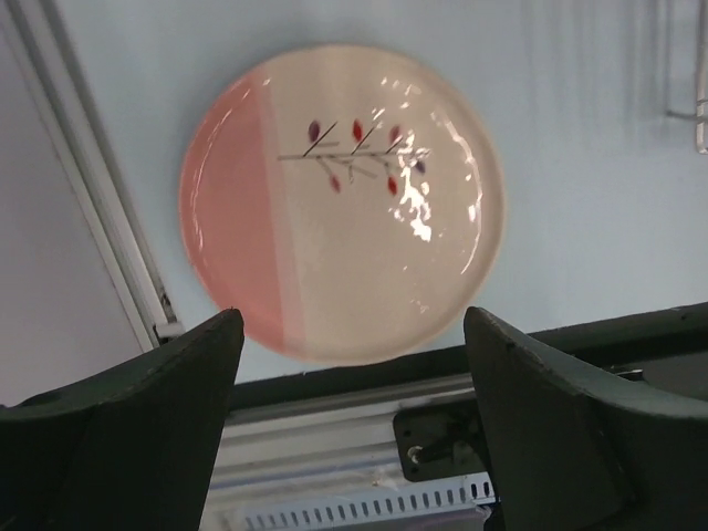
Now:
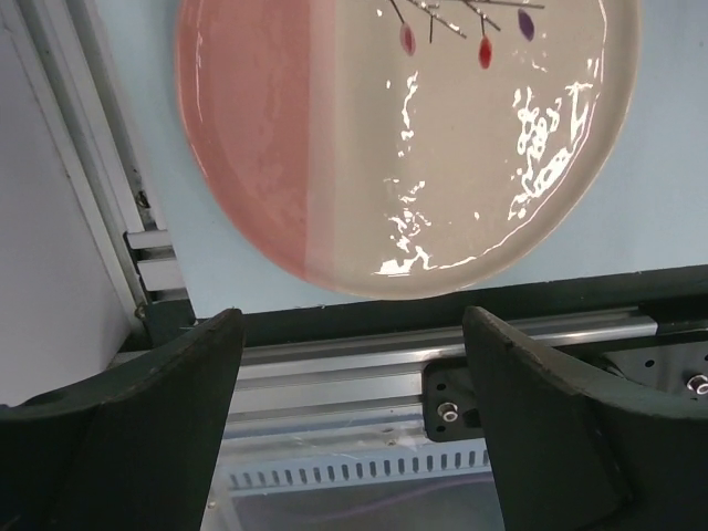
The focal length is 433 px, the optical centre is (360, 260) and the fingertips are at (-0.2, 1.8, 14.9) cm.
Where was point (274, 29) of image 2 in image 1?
[242, 187]
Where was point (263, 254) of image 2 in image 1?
[250, 338]
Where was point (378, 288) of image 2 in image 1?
[344, 356]
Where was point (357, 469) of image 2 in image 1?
[351, 509]
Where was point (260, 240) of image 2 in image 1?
[246, 327]
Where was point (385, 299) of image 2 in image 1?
[350, 365]
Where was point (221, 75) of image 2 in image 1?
[210, 216]
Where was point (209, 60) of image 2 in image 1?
[201, 207]
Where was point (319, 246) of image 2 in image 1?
[292, 326]
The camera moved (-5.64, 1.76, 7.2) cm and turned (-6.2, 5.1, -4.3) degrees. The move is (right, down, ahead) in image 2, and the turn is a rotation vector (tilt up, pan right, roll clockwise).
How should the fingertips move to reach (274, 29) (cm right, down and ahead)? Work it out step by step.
In image 1: (242, 187)
Lens distortion: small
Without the rotation = (242, 187) rotated by (6.2, -5.1, 4.3) degrees = (204, 124)
Disparity in y = 124 - 29 = 95 px
Pixels from centre = 124 - 260 = -136 px
Depth = (focal length * move down - pixels from centre * move ahead) / disparity = (433 * 1.76 - (-136) * 7.2) / 95 = (762.08 - (-979.2)) / 95 = 1741.28 / 95 = 18.3 cm
Right of the camera = (x - centre x) * depth / focal length = (274 - 360) * 18.3 / 433 = -3.6 cm
Down from the camera = (y - centre y) * depth / focal length = (29 - 260) * 18.3 / 433 = -9.8 cm
From the fingertips = (right, down, depth) - fingertips = (-3.6, -9.8, 18.3) - (-0.2, 1.8, 14.9) = (-3.4, -11.6, 3.4) cm
Between the fingers? no
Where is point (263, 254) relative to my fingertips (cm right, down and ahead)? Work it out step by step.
In image 1: (250, 338)
Lens distortion: small
Without the rotation = (250, 338) rotated by (6.2, -5.1, 4.3) degrees = (206, 282)
Disparity in x = 206 - 263 = -57 px
Pixels from centre = 206 - 360 = -154 px
Depth = (focal length * move right - pixels from centre * move ahead) / disparity = (433 * (-5.64) - (-154) * 7.2) / (-57) = (-2442.12 - (-1108.8)) / (-57) = -1333.32 / (-57) = 23.4 cm
Right of the camera = (x - centre x) * depth / focal length = (263 - 360) * 23.4 / 433 = -5.2 cm
Down from the camera = (y - centre y) * depth / focal length = (254 - 260) * 23.4 / 433 = -0.3 cm
From the fingertips = (right, down, depth) - fingertips = (-5.2, -0.3, 23.4) - (-0.2, 1.8, 14.9) = (-5.0, -2.1, 8.5) cm
Between the fingers? no
